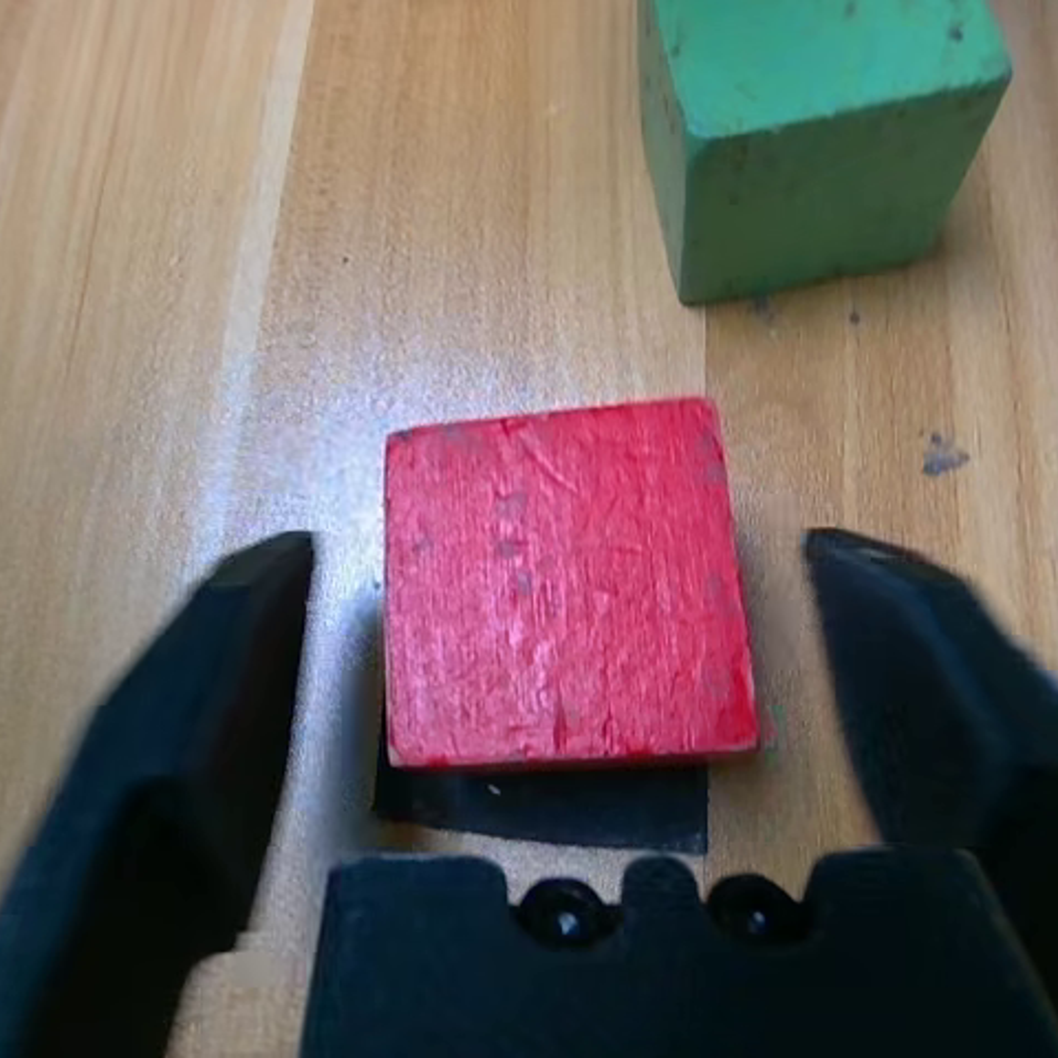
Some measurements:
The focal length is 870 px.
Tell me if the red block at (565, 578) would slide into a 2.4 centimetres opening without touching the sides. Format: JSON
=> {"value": false}
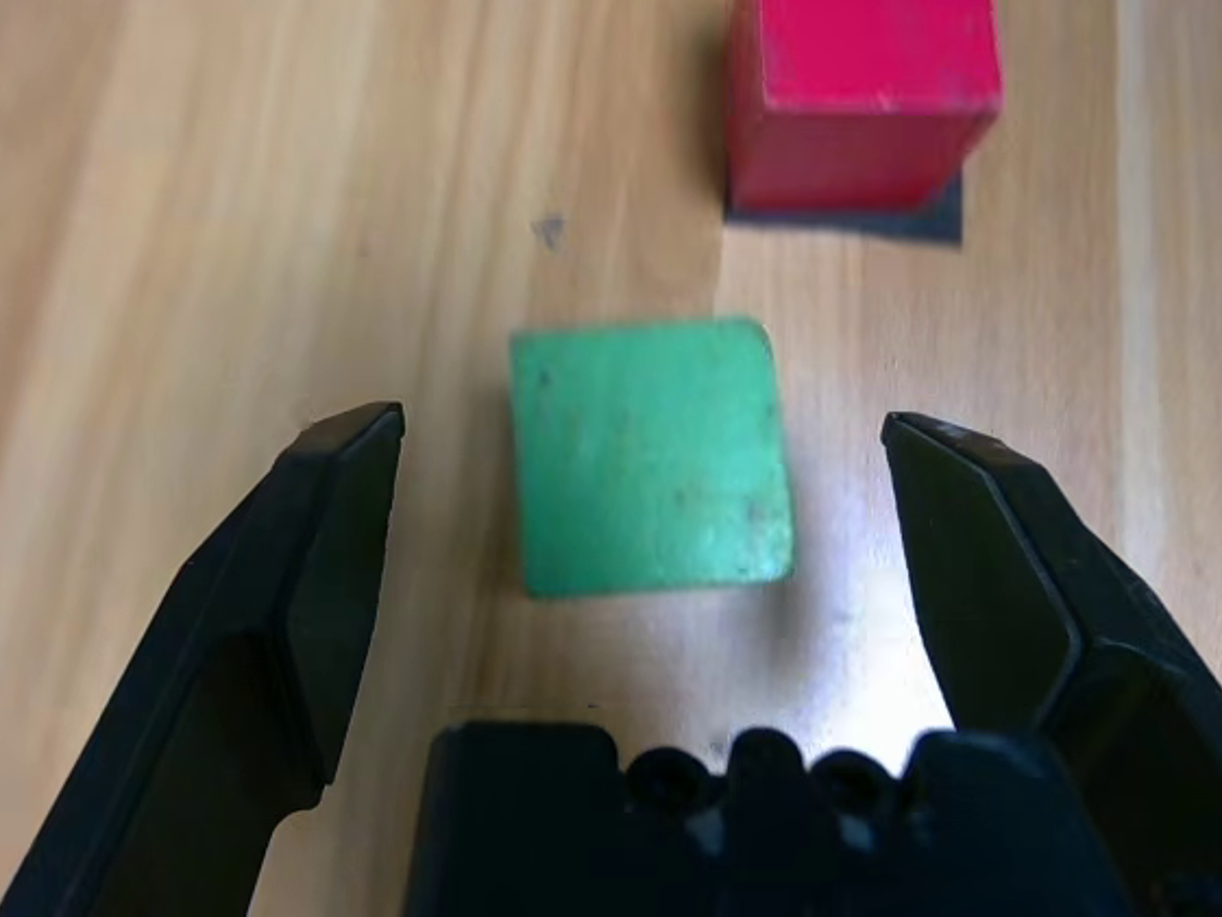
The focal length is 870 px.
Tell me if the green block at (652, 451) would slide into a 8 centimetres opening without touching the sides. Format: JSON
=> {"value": true}
